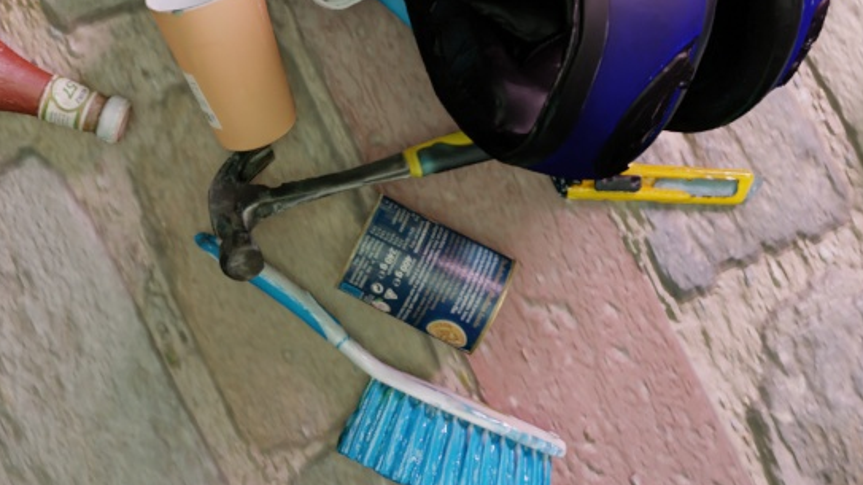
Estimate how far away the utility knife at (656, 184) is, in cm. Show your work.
Edges: (558, 181), (750, 189)
Physical size across the view ~ 14.1 cm
Apparent size = sqrt((750 - 558)**2 + (189 - 181)**2) = 192 px
Focal length ~ 1460 px
Distance = focal length * physical size / apparent size = 1460 * 14.1 / 192 = 107.2 cm
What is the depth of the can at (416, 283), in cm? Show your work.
Edges: (357, 241), (497, 310)
Physical size across the view ~ 11.1 cm
Apparent size = sqrt((497 - 357)**2 + (310 - 241)**2) = 156 px
Distance = focal length * physical size / apparent size = 1460 * 11.1 / 156 = 103.9 cm
